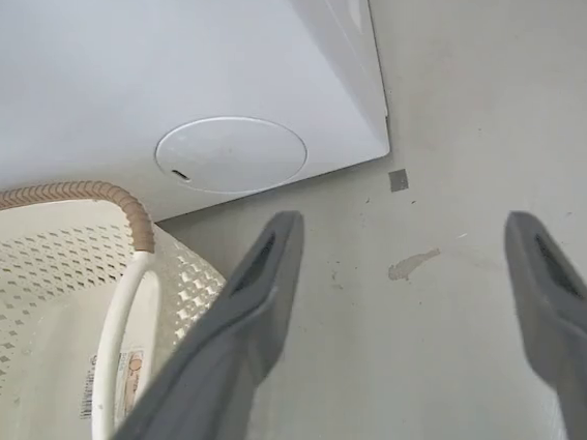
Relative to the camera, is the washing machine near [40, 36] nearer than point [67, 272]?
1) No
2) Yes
2
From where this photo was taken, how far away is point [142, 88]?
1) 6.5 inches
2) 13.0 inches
2
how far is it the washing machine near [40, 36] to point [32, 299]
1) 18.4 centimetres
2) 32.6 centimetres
2
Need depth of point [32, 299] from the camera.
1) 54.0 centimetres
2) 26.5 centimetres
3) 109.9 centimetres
1
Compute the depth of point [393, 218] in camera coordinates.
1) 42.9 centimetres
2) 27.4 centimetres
1
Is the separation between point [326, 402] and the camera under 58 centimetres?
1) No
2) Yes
2
